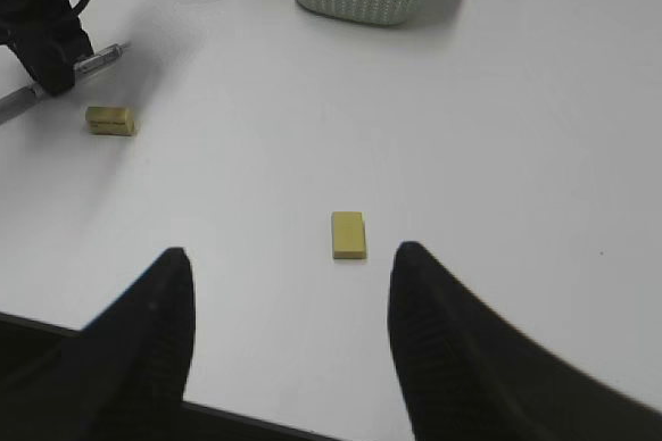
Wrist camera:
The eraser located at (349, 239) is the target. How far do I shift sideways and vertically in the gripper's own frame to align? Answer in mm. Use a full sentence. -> The sideways and vertical offset from the gripper's axis to the eraser located at (349, 239) is 41 millimetres to the right and 123 millimetres down.
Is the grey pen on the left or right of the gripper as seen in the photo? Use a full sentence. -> To grasp the grey pen, the jaws have to slide left.
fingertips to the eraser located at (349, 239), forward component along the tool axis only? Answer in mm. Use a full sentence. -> The forward offset of the eraser located at (349, 239) from the gripper's fingertips along the gripper's pointing direction is 222 millimetres.
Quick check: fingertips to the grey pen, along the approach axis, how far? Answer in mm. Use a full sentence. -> The forward offset of the grey pen from the gripper's fingertips along the gripper's pointing direction is 343 millimetres.
